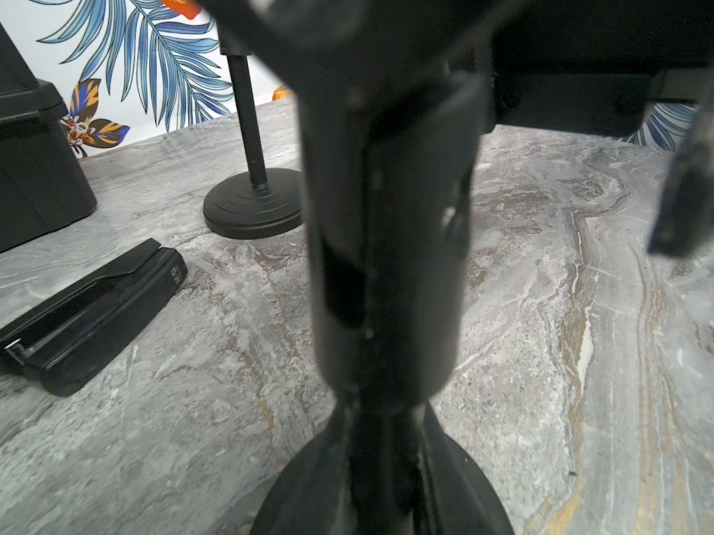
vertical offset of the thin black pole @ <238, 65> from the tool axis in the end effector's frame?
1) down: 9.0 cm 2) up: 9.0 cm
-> 2
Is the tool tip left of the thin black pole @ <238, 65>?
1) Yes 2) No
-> 2
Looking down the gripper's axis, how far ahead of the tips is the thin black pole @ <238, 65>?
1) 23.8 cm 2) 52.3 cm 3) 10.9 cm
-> 1
